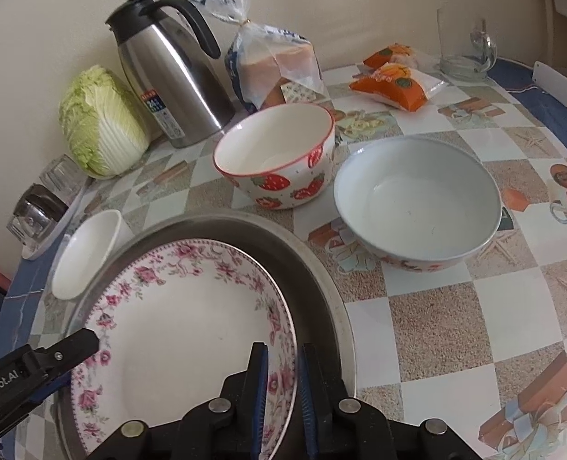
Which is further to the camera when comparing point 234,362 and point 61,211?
point 61,211

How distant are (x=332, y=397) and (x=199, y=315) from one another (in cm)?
12.9

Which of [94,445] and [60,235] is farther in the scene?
[60,235]

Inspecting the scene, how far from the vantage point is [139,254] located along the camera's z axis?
0.689 feet

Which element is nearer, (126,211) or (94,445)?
(94,445)

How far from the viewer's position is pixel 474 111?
28.5 cm

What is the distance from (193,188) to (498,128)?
0.390 meters

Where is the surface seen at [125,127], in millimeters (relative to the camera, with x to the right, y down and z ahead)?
(-261, -184, 405)

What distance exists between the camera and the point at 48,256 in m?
0.423

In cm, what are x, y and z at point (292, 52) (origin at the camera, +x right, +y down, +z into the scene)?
(1.3, -23.8, 32.4)

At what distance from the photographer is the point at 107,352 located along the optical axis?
0.178m

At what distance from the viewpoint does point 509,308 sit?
0.146 meters

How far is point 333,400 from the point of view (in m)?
0.076

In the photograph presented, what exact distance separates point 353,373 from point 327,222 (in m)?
0.149

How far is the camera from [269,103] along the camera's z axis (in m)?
0.378

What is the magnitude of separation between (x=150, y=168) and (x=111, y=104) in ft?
0.449

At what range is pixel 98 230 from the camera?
11.43 inches

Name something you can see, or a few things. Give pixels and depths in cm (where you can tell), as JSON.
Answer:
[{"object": "floral-rimmed plate", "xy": [190, 334], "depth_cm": 17.8}, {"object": "pale round bowl", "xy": [415, 201], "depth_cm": 20.3}, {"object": "wide steel pan", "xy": [332, 301], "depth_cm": 13.3}, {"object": "strawberry bowl", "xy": [278, 155], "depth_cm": 30.6}, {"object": "glass mug", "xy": [462, 48]}, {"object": "bread bag", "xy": [273, 61], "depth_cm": 32.3}]
